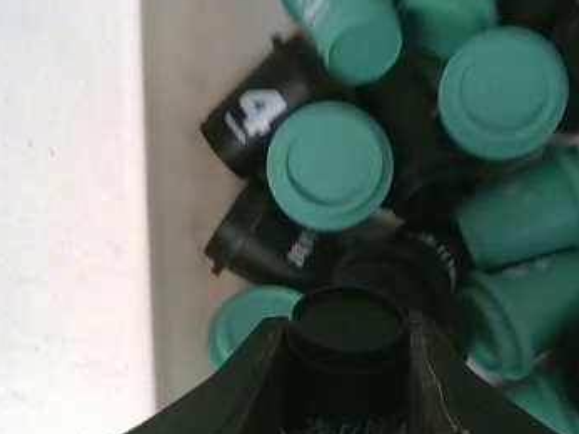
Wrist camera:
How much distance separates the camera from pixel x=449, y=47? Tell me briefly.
Roughly 0.202 m.
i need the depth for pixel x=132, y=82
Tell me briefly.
Maybe 0.166 m.
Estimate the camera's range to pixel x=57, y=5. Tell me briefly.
It's 0.239 m away.
